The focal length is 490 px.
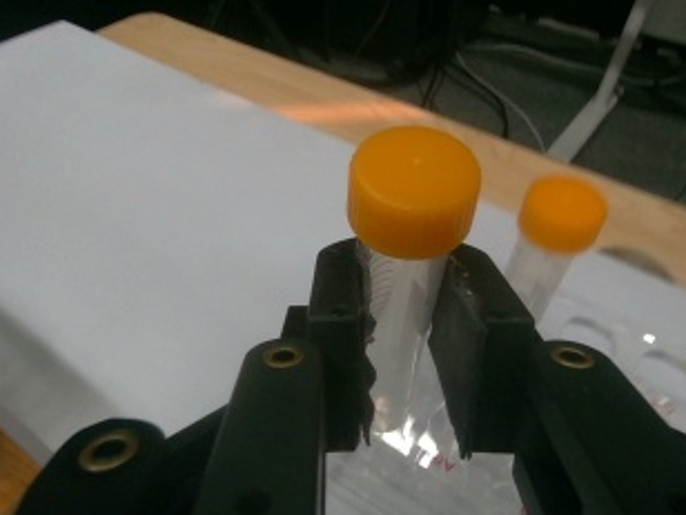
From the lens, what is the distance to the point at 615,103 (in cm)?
151.7

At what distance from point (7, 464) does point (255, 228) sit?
16.0 centimetres

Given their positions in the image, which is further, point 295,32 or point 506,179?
point 295,32

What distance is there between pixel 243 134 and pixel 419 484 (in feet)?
0.867

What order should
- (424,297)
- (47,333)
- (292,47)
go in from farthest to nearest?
(292,47) > (47,333) > (424,297)

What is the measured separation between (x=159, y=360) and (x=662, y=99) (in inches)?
71.42

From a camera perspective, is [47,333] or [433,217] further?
[47,333]

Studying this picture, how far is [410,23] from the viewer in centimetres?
142.1

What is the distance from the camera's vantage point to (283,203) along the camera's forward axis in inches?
11.95

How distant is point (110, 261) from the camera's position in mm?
273

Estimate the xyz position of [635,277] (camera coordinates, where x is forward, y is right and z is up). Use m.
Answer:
(0.262, 0.161, -0.011)

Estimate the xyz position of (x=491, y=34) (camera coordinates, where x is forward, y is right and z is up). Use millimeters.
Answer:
(1850, 574, 861)

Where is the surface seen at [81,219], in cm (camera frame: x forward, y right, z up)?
(29.6, -15.9, 2.3)

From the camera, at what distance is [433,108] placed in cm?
152.8

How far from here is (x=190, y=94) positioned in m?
0.391

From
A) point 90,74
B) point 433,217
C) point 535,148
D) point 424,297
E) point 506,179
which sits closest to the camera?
point 433,217

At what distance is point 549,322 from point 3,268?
0.295 m

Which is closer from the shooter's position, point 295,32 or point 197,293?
point 197,293

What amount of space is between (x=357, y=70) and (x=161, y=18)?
1.098 m

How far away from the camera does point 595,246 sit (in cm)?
30.4

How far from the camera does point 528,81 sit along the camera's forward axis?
1.630 m

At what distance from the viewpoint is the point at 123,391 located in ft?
0.725

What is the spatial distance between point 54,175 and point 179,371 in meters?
0.186
